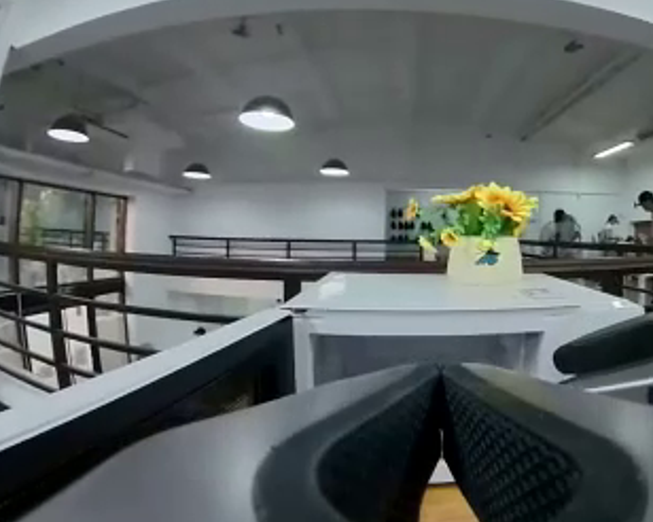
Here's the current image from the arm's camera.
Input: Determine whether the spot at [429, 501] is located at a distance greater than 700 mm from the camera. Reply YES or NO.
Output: NO
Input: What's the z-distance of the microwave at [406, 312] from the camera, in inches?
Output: Approx. 13.6 in
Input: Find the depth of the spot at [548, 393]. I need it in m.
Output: Approx. 0.073 m
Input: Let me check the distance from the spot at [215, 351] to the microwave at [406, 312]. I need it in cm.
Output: Approx. 19.3 cm
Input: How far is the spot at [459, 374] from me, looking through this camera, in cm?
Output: Approx. 9.8 cm
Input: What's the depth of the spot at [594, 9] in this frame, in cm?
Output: Approx. 77.2 cm
